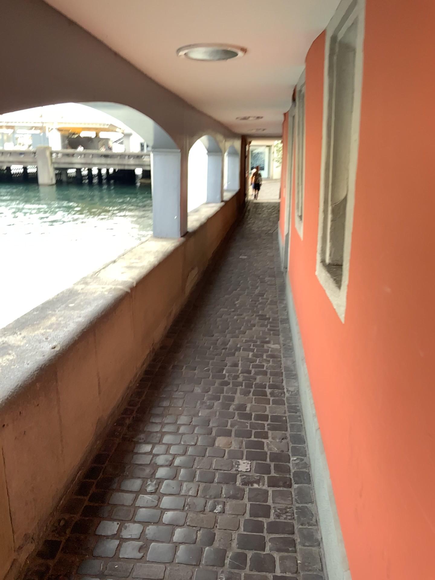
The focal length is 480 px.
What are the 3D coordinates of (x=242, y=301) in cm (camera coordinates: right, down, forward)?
(26, 18, 492)

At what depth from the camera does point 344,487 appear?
1595mm

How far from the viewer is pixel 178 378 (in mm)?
3301

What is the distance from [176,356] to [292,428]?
4.05ft

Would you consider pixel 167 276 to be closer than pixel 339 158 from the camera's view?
No

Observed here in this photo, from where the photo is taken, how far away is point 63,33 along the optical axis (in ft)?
6.74

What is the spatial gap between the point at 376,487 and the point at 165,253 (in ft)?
10.5

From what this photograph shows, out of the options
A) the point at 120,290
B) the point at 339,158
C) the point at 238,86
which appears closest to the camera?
the point at 339,158

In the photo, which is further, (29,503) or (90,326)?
(90,326)

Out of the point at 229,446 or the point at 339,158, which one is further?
the point at 229,446

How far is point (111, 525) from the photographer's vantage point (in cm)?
199

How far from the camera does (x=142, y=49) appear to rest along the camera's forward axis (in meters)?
2.60

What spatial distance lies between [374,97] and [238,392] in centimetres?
222

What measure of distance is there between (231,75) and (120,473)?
267cm

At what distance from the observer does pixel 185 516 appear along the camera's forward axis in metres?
2.04

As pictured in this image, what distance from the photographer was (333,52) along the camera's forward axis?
7.15 ft

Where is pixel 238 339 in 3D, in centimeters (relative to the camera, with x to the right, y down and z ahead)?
(17, 46, 397)

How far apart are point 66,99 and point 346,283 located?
4.53 feet

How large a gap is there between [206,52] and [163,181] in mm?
2228

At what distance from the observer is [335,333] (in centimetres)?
186

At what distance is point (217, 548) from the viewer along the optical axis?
188cm

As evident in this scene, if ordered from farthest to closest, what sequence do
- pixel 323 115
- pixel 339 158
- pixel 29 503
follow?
pixel 323 115, pixel 339 158, pixel 29 503

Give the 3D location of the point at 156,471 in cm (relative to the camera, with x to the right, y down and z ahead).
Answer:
(-29, 90, 233)
